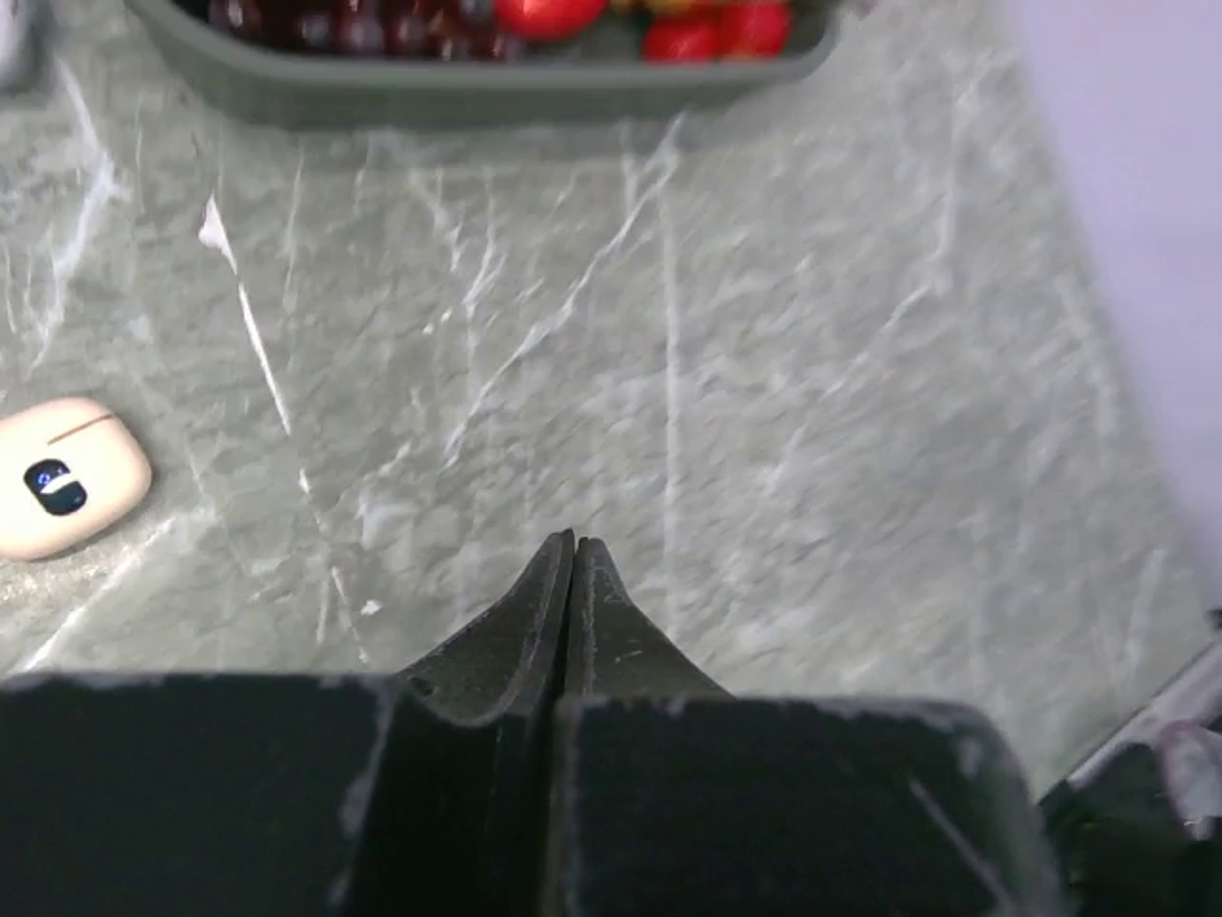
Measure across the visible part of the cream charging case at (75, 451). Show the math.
Physical size ≈ 4.8 cm
Edges: (75, 398), (75, 543)
Apparent size = 543 − 398 = 145 px
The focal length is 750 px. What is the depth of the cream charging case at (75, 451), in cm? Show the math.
Depth = focal length × physical size ÷ apparent size = 750 × 4.8 ÷ 145 = 24.8 cm
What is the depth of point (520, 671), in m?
0.082
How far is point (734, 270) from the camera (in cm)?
41.4
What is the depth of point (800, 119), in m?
0.459
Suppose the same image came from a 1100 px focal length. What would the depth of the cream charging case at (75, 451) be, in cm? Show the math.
Depth = focal length × physical size ÷ apparent size = 1100 × 4.8 ÷ 145 = 36.4 cm
